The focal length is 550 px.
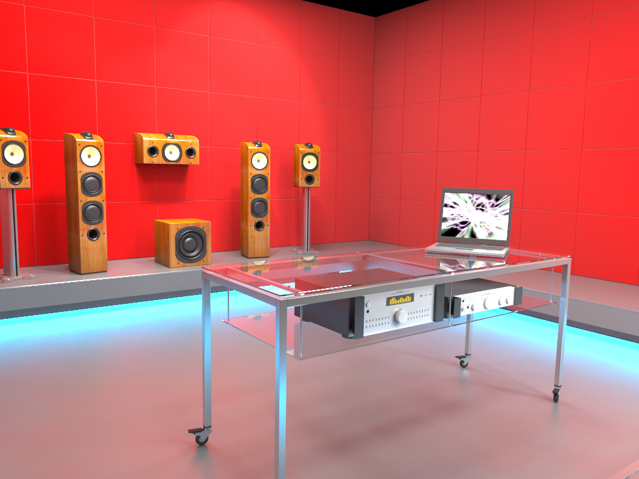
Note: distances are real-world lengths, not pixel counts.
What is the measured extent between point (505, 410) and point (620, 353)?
125 centimetres

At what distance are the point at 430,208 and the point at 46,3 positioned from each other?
12.6 ft

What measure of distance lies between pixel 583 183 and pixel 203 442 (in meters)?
3.57

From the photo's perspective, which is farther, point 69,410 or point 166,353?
point 166,353

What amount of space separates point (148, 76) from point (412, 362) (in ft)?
11.0

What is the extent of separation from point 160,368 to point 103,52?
2898 millimetres

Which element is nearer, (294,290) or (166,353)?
(294,290)

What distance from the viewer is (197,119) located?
16.6ft

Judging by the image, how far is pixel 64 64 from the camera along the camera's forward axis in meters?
4.38

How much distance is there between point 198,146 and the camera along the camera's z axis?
486 centimetres

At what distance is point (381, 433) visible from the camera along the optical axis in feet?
7.32

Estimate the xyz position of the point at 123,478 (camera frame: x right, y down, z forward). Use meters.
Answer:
(-0.67, 0.81, 1.88)

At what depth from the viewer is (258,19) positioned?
5.32 meters

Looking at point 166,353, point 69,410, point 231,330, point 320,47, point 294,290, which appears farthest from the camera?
point 320,47

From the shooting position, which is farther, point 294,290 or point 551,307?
point 551,307

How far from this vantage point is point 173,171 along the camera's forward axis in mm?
4991

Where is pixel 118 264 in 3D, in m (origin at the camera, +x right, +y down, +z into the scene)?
(-1.65, 0.21, 4.55)

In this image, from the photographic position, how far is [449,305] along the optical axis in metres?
2.09

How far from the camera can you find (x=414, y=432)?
2.25 m

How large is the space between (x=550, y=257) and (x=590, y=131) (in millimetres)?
2341

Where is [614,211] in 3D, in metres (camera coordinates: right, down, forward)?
(2.22, -0.21, 4.16)

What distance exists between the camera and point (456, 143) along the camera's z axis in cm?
533

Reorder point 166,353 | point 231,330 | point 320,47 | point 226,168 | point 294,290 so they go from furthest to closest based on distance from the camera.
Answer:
1. point 320,47
2. point 226,168
3. point 231,330
4. point 166,353
5. point 294,290
